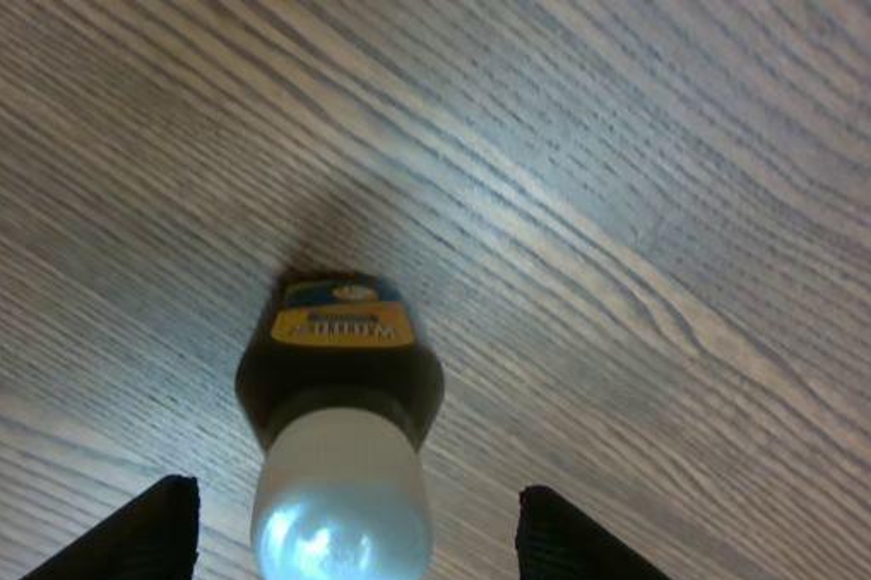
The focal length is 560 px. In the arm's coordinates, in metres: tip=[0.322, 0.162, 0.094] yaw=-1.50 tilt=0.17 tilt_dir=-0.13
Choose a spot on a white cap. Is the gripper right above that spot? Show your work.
White cap: pixel (341, 515)
Going straight down, the gripper lands at: (351, 506)
Error right in the image ≈ -0.002 m
Error up in the image ≈ 0.006 m
Image right, in the arm's axes = (cos(yaw), sin(yaw)) = (cos(-1.50), sin(-1.50)) = (0.071, -0.997)
Image up, in the arm's axes = (-sin(yaw), cos(yaw)) = (0.997, 0.071)
Move = error right × image right + error up × image up = -0.002 × (0.071, -0.997) + 0.006 × (0.997, 0.071) = (0.006, 0.002) m
Target = tip + move = (0.322, 0.162) + (0.006, 0.002) = (0.328, 0.164) m
Distance to move = √(0.006² + 0.002²) = 0.006 m
Lined up (within 0.02 m)? 0.006 < 0.02, so yes
